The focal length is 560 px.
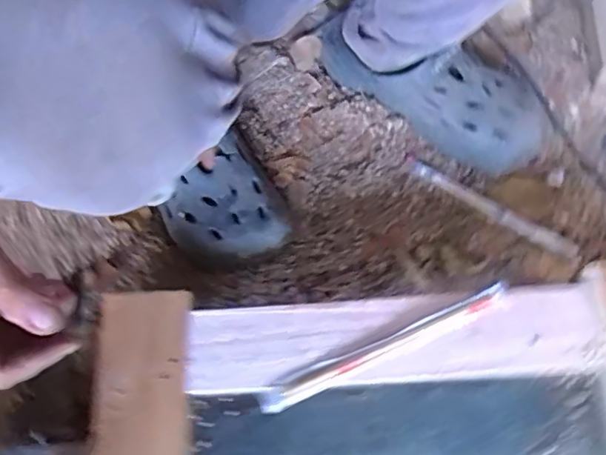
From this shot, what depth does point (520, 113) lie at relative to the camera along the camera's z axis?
60.9 cm

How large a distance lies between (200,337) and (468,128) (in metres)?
0.358

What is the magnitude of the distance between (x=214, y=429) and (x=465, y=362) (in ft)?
0.717

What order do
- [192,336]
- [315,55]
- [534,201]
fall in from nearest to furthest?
[192,336], [534,201], [315,55]

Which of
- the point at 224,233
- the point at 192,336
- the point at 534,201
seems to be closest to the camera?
the point at 192,336

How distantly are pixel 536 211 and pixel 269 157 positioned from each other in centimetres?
31.0

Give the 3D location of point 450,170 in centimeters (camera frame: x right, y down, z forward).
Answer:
(17.3, -6.7, 65.1)

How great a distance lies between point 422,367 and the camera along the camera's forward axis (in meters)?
0.476

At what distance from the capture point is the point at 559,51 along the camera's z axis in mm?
685

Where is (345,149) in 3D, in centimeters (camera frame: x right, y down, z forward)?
(5.0, -9.2, 65.6)

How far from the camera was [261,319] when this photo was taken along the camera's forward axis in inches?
19.27

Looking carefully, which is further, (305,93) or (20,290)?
(305,93)

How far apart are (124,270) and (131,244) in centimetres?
3.1

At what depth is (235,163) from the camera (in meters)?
0.590

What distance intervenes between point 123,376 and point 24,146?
29.5cm

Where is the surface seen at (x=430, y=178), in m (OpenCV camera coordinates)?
(0.145, -0.056, 0.637)

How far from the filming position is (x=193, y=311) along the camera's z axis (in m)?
0.492

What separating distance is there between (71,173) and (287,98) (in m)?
0.481

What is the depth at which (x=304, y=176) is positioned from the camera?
64.5cm

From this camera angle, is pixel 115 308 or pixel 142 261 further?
pixel 142 261

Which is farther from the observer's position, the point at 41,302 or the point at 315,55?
the point at 315,55

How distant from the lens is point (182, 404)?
0.479 m

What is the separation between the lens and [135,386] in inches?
18.86
